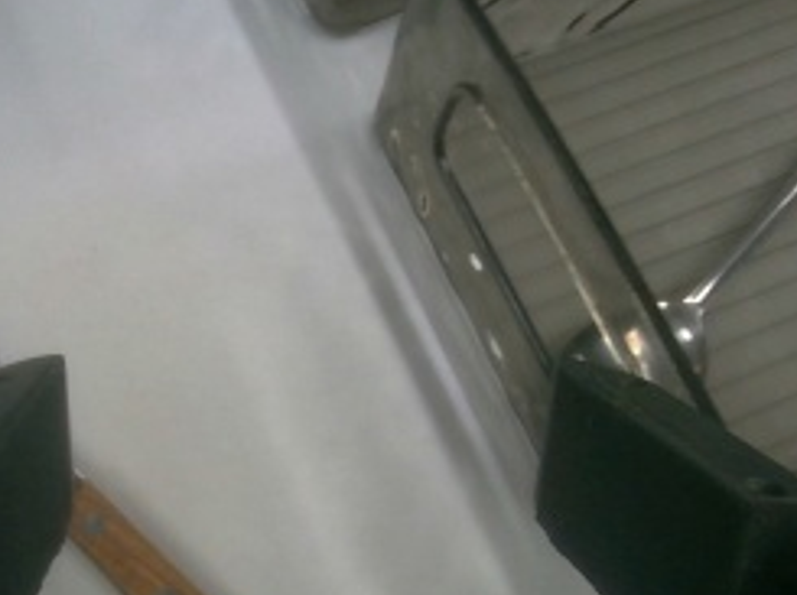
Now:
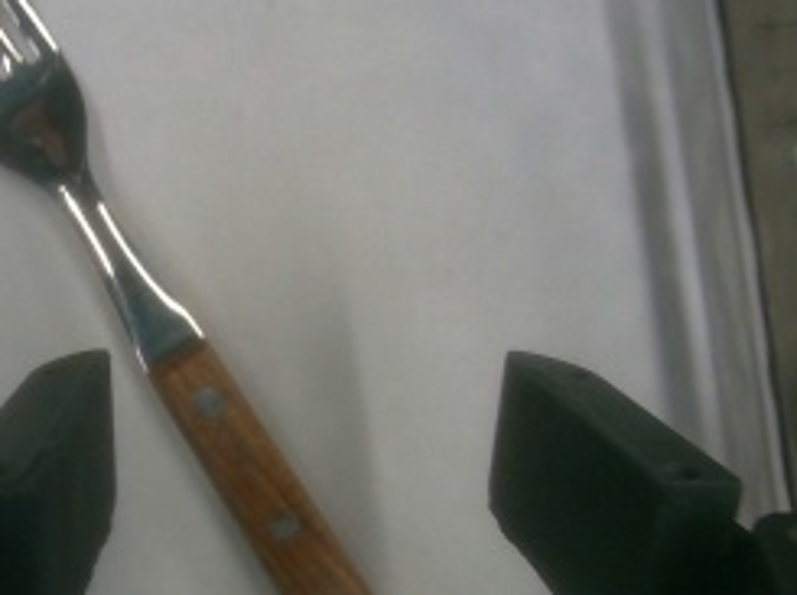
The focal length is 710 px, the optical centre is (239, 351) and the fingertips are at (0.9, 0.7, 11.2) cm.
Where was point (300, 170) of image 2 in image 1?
[137, 349]
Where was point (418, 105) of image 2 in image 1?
[207, 286]
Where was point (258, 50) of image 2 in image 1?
[91, 279]
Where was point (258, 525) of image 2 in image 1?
out of view
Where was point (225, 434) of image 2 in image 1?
[109, 543]
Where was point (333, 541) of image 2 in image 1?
out of view
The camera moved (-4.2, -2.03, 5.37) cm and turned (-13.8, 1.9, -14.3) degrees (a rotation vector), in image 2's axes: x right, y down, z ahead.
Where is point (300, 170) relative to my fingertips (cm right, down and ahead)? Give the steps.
In image 1: (137, 349)
Lens distortion: small
Without the rotation = (137, 349) rotated by (13.8, -1.9, 14.3) degrees = (135, 146)
Disparity in x = 135 - 300 = -165 px
Pixels from centre = 135 - 239 = -104 px
Depth = (focal length × move right - pixels from centre × move ahead) / disparity = (710 × (-4.2) - (-104) × 5.37) / (-165) = (-2982 - (-558.48)) / (-165) = -2423.52 / (-165) = 14.7 cm
Right of the camera = (x - centre x) × depth / focal length = (300 - 239) × 14.7 / 710 = 1.3 cm
Down from the camera = (y - centre y) × depth / focal length = (170 - 351) × 14.7 / 710 = -3.7 cm
Offset = (right, down, depth) - fingertips = (1.3, -3.7, 14.7) - (0.9, 0.7, 11.2) = (0.4, -4.4, 3.5) cm
Is that point where the fingertips would close? no
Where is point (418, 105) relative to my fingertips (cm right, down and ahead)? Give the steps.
In image 1: (207, 286)
Lens distortion: small
Without the rotation = (207, 286) rotated by (13.8, -1.9, 14.3) degrees = (221, 98)
Disparity in x = 221 - 418 = -197 px
Pixels from centre = 221 - 239 = -18 px
Depth = (focal length × move right - pixels from centre × move ahead) / disparity = (710 × (-4.2) - (-18) × 5.37) / (-197) = (-2982 - (-96.66)) / (-197) = -2885.34 / (-197) = 14.6 cm
Right of the camera = (x - centre x) × depth / focal length = (418 - 239) × 14.6 / 710 = 3.7 cm
Down from the camera = (y - centre y) × depth / focal length = (105 - 351) × 14.6 / 710 = -5.1 cm
Offset = (right, down, depth) - fingertips = (3.7, -5.1, 14.6) - (0.9, 0.7, 11.2) = (2.8, -5.8, 3.4) cm
Is that point where the fingertips would close? no
